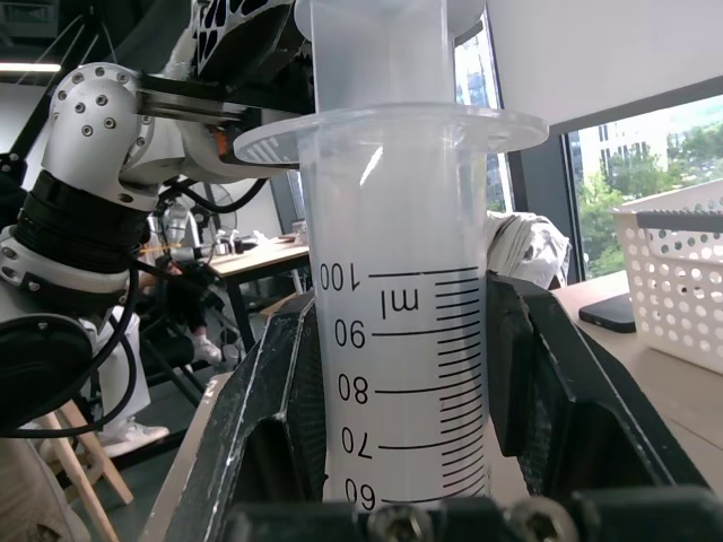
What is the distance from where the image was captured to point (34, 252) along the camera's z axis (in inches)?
8.89

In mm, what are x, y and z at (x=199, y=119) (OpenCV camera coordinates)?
(-49, -48, 141)

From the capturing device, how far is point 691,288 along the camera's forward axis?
0.324 m

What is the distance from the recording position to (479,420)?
8.3 cm

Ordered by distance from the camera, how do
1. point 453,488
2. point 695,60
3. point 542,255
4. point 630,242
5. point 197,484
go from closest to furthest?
point 197,484 < point 453,488 < point 630,242 < point 695,60 < point 542,255

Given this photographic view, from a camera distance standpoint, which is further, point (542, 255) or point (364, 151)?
point (542, 255)

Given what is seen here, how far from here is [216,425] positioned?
6.2 centimetres

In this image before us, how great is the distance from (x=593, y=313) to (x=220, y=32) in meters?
0.450

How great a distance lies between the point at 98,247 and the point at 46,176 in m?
0.042

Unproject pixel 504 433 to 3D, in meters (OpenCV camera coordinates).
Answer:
(0.026, 0.028, 0.076)

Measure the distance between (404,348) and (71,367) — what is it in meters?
0.233

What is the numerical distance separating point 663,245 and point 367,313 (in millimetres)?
356

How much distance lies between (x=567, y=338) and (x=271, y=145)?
0.195ft

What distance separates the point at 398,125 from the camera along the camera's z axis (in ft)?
0.233

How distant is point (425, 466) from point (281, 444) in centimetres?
3.1

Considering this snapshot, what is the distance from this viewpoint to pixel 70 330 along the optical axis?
233 mm

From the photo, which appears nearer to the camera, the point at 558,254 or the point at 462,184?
the point at 462,184

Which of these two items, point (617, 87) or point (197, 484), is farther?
point (617, 87)

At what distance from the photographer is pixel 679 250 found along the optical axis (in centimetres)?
32.6

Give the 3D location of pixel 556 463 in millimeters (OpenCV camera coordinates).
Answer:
(29, 27, 62)

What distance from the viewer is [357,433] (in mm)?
80

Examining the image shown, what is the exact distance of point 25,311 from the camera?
0.226 meters

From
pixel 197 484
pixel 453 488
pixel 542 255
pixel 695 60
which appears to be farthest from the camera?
pixel 542 255
